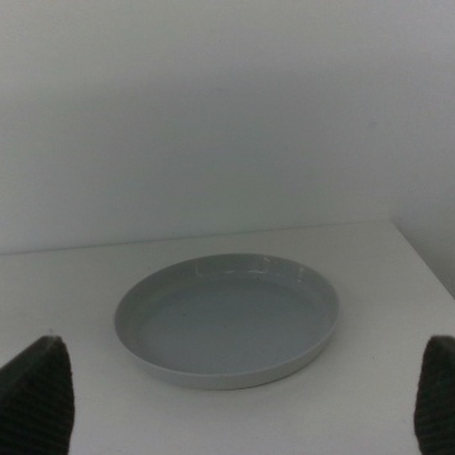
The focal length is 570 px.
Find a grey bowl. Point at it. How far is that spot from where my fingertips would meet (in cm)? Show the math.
Where the fingertips would meet: pixel (246, 378), depth ≈ 11.9 cm
Grey bowl: pixel (224, 321), depth ≈ 48.5 cm
Ahead = object depth - fingertip depth = 48.5 - 11.9 = 36.6 cm
Right of the fingertips ≈ 0.1 cm
Down from the fingertips ≈ 4.9 cm
Distance = √(ahead² + right² + down²) = √(36.6² + 0.1² + 4.9²) = 36.9 cm
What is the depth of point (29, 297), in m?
0.55
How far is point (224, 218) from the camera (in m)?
0.66
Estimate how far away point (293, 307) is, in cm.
49.7
